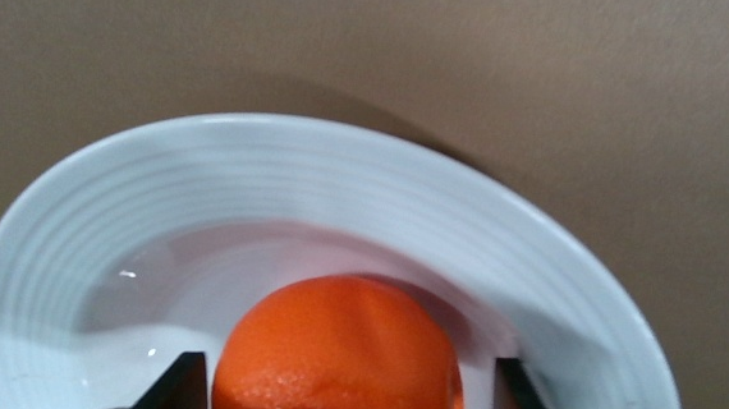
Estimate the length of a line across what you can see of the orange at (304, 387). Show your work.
Real size ≈ 6.6 cm
Opposite edges: (212, 387), (462, 387)
Apparent size = 462 − 212 = 250 px
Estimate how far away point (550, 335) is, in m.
0.132
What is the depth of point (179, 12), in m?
0.133
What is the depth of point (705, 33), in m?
0.115
